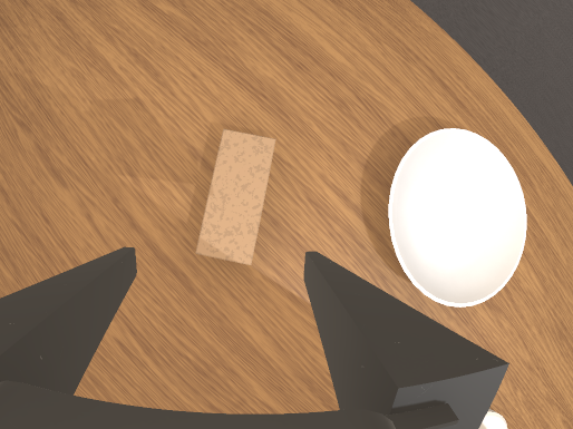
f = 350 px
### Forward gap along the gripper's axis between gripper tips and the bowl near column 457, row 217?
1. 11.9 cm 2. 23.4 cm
1

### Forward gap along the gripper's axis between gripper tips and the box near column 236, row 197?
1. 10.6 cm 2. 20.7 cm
1

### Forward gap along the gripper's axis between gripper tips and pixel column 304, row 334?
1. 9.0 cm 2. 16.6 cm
1

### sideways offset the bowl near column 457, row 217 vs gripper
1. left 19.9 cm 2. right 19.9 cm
2

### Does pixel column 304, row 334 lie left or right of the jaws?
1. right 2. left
1

